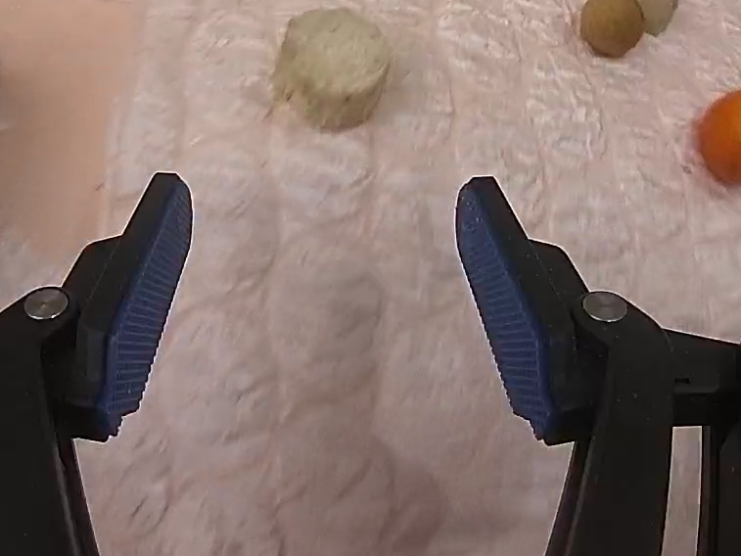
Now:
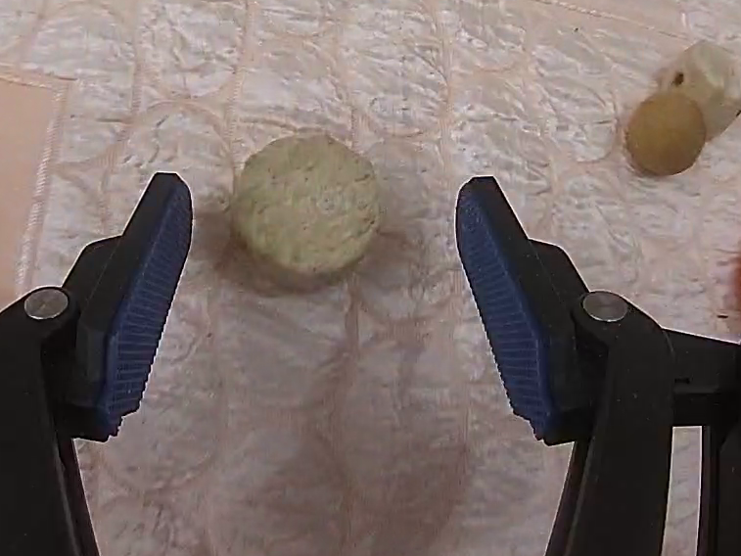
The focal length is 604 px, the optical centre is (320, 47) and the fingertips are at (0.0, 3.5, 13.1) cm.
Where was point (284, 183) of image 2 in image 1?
[316, 39]
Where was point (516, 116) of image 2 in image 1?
[488, 12]
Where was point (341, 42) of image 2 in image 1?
out of view
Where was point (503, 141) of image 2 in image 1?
[480, 28]
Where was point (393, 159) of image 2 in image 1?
[395, 40]
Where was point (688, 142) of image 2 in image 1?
[633, 29]
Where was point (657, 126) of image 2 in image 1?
[604, 17]
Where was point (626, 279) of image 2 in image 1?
[593, 132]
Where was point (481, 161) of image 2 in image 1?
[463, 41]
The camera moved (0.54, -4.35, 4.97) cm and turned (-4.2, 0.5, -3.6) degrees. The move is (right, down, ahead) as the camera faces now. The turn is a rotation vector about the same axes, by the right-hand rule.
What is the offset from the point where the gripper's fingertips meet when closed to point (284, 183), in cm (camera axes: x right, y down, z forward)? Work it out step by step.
Same point in image 1: (316, 39)
Lens distortion: small
With the camera's turn undone = (316, 39) rotated by (4.2, -0.5, 3.6) degrees = (313, -6)
Shift in y = -6 - 183 = -189 px
Pixels from centre = -6 - 47 = -53 px
Depth = (focal length × move down - pixels from centre × move ahead) / shift = (604 × (-4.35) - (-53) × 4.97) / (-189) = (-2627.4 - (-263.41)) / (-189) = -2363.99 / (-189) = 12.5 cm
Right of the camera = (x - centre x) × depth / focal length = (284 - 320) × 12.5 / 604 = -0.7 cm
Down from the camera = (y - centre y) × depth / focal length = (183 - 47) × 12.5 / 604 = 2.8 cm
From the fingertips = (right, down, depth) - fingertips = (-0.7, 2.8, 12.5) - (0.0, 3.5, 13.1) = (-0.7, -0.7, -0.6) cm
Is that point where the fingertips would close? yes
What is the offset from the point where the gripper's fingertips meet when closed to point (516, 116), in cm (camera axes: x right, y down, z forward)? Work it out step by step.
Same point in image 1: (488, 12)
Lens distortion: small
With the camera's turn undone = (488, 12) rotated by (4.2, -0.5, 3.6) degrees = (487, -22)
Shift in y = -22 - 116 = -138 px
Pixels from centre = -22 - 47 = -69 px
Depth = (focal length × move down - pixels from centre × move ahead) / shift = (604 × (-4.35) - (-69) × 4.97) / (-138) = (-2627.4 - (-342.93)) / (-138) = -2284.47 / (-138) = 16.6 cm
Right of the camera ≈ 5.6 cm
Down from the camera ≈ 2.0 cm
From the fingertips = (right, down, depth) - fingertips = (5.6, 2.0, 16.6) - (0.0, 3.5, 13.1) = (5.6, -1.5, 3.5) cm
Is that point where the fingertips would close? no
